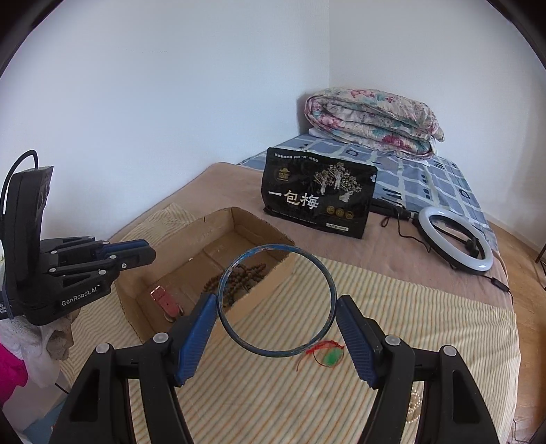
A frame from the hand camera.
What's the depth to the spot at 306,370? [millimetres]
Roughly 222 millimetres

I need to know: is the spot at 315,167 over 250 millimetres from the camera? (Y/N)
Y

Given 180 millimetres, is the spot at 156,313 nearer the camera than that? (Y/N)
N

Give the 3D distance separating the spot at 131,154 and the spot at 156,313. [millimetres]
Roughly 402 millimetres

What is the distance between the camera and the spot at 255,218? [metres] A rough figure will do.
Roughly 0.37 metres

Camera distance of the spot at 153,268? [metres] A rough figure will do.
Roughly 0.32 metres

